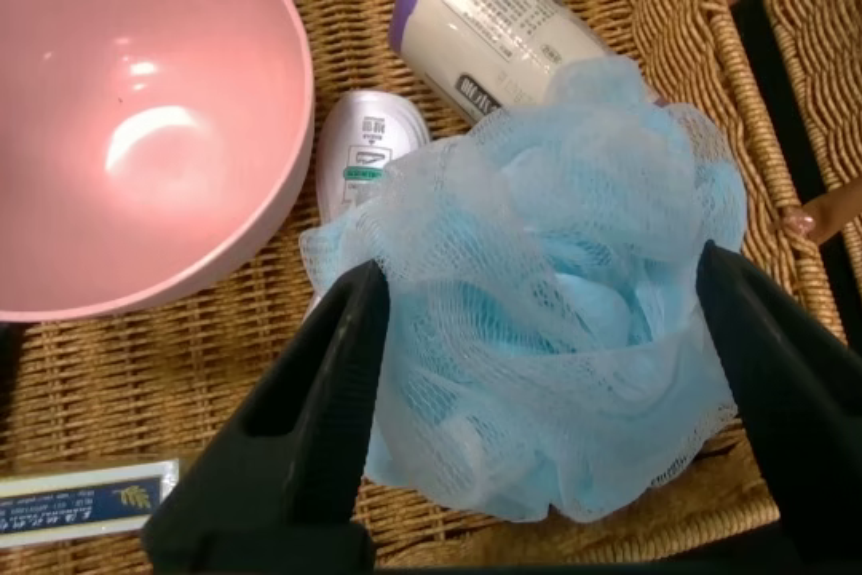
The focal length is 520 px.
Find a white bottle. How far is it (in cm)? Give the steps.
Location: (363, 144)
Endpoints: (316, 177), (408, 100)
Span in pixels = √((408 − 316)² + (177 − 100)²) = 120 px
True span ≈ 5.1 cm
Distance = focal length × true span ÷ span in pixels = 520 × 5.1 ÷ 120 = 22.1 cm
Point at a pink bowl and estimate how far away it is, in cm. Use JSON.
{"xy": [144, 144], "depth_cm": 22.0}
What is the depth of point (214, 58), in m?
0.22
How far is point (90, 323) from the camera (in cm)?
21.4
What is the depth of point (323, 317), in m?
0.10
